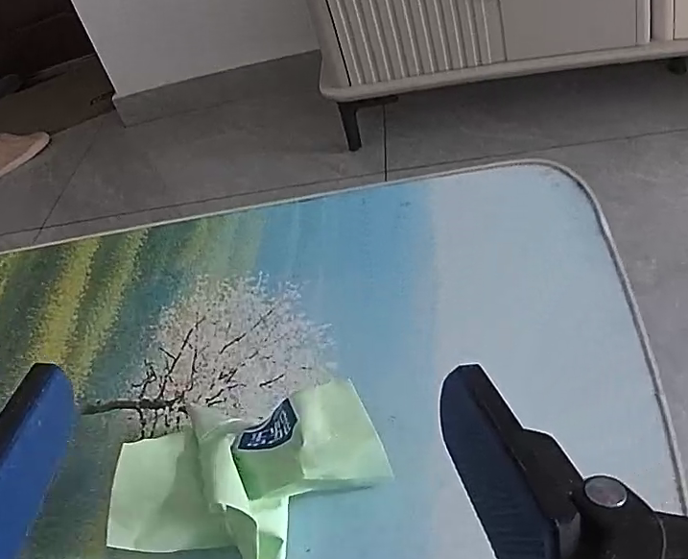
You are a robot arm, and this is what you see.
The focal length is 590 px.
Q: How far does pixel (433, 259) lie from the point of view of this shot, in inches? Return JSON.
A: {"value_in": 11.0}
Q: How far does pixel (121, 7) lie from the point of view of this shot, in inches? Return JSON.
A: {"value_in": 47.8}
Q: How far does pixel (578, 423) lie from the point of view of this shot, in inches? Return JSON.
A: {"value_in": 8.2}
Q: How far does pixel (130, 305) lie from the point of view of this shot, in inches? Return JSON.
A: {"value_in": 12.1}
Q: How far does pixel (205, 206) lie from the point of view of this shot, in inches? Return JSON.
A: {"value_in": 44.9}
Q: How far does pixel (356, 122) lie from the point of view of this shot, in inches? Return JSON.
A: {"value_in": 43.5}
